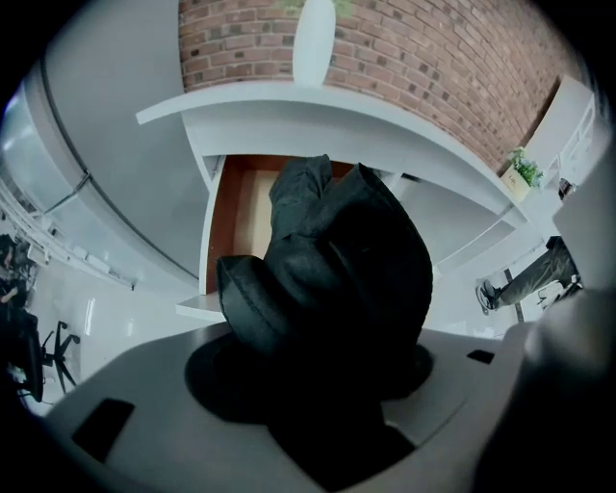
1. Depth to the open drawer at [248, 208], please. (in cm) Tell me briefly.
About 30.7 centimetres.
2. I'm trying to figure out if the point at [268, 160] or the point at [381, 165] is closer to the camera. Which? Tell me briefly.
I'd say the point at [381, 165].
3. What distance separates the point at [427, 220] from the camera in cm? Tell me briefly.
It's about 64.4 centimetres away.
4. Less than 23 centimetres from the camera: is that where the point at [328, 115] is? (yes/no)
yes
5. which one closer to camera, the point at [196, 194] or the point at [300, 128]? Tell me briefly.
the point at [300, 128]
